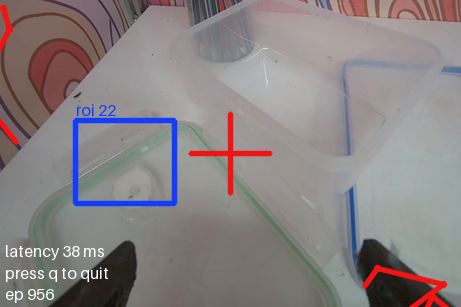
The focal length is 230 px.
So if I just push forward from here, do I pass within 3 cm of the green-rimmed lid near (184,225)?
No.
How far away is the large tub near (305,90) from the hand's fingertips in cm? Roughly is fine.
20 cm in a straight line.
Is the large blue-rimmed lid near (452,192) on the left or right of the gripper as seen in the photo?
Right for the large blue-rimmed lid near (452,192).
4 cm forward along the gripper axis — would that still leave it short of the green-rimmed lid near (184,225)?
Yes.
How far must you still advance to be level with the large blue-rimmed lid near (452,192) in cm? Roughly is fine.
About 8 cm, forward only.
